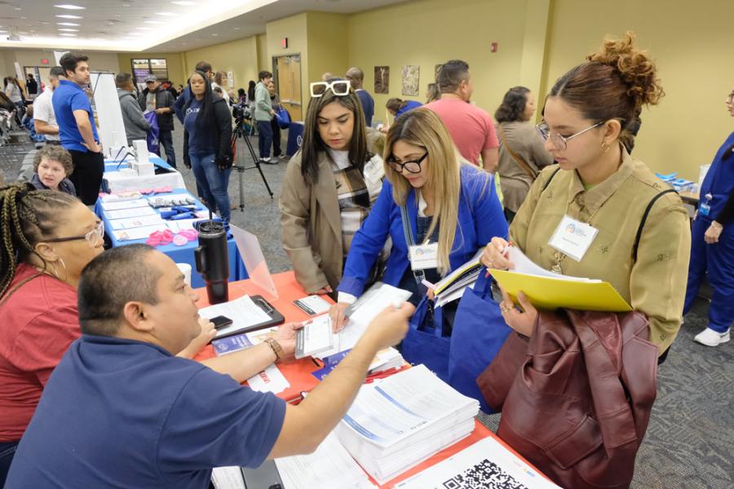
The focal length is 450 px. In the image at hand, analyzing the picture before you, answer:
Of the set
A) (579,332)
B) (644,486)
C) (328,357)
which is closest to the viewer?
(579,332)

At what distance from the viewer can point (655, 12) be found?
14.1 feet

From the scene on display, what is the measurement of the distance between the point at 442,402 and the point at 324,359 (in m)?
0.41

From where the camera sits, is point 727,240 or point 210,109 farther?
point 210,109

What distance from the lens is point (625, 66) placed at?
105 cm

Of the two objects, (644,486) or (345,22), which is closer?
(644,486)

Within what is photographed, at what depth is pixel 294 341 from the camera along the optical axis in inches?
52.9

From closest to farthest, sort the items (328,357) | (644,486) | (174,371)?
(174,371) < (328,357) < (644,486)

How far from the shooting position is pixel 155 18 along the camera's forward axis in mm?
12852

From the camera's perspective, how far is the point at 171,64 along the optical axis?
23.0 metres

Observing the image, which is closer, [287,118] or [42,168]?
[42,168]

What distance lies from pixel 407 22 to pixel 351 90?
22.3 ft

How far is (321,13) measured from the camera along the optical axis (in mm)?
9055

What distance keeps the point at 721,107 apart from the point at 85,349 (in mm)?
5010

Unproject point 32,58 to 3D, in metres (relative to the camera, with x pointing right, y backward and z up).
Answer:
(-17.26, -23.05, 9.61)

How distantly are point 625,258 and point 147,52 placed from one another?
26.6 meters

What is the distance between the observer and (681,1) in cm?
409

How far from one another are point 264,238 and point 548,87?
388cm

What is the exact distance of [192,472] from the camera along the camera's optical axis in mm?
792

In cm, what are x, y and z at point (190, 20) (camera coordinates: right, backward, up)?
(-520, -1318, 660)

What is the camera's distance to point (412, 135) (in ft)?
4.95

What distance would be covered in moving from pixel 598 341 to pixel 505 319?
0.28 metres

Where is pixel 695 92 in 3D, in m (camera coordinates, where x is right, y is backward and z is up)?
(3.03, -4.13, 1.41)
